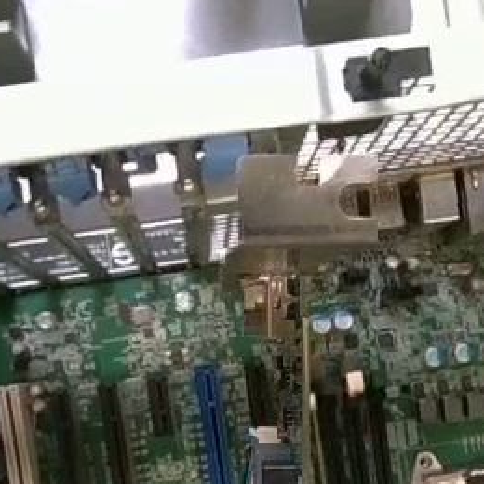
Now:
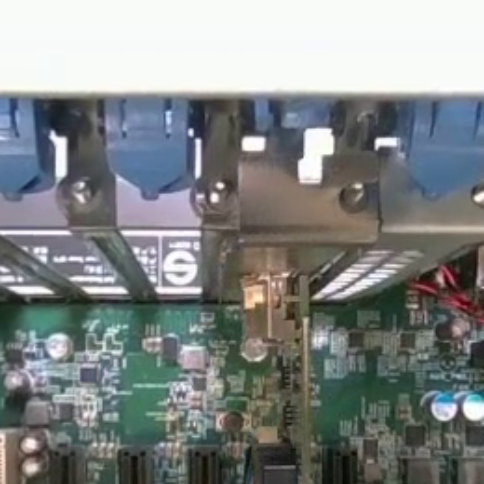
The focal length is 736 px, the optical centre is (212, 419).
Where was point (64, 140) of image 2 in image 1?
[26, 180]
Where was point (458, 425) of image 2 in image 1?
[338, 335]
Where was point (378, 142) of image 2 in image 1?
[198, 155]
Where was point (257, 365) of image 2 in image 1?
[188, 314]
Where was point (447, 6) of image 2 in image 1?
[182, 101]
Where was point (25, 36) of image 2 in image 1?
[2, 141]
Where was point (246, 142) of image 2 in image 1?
[126, 166]
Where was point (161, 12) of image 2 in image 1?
[58, 122]
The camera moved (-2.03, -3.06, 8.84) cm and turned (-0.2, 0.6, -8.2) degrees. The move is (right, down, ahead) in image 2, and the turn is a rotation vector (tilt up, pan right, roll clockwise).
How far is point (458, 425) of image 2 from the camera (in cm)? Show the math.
In image 1: (338, 335)
Lens distortion: small
Corrected for the turn = (338, 335) rotated by (0.2, -0.6, 8.2) degrees = (341, 351)
Disparity in x = 341 - 458 = -117 px
Pixels from centre = 341 - 212 = 129 px
Depth = (focal length * move right - pixels from centre * move ahead) / disparity = (736 * (-2.03) - 129 * 8.84) / (-117) = (-1494.08 - 1140.36) / (-117) = -2634.44 / (-117) = 22.5 cm
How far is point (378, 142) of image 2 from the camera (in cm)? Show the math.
In image 1: (198, 155)
Lens distortion: small
Corrected for the turn = (198, 155) rotated by (0.2, -0.6, 8.2) degrees = (228, 152)
Disparity in x = 228 - 378 = -150 px
Pixels from centre = 228 - 212 = 16 px
Depth = (focal length * move right - pixels from centre * move ahead) / disparity = (736 * (-2.03) - 16 * 8.84) / (-150) = (-1494.08 - 141.44) / (-150) = -1635.52 / (-150) = 10.9 cm
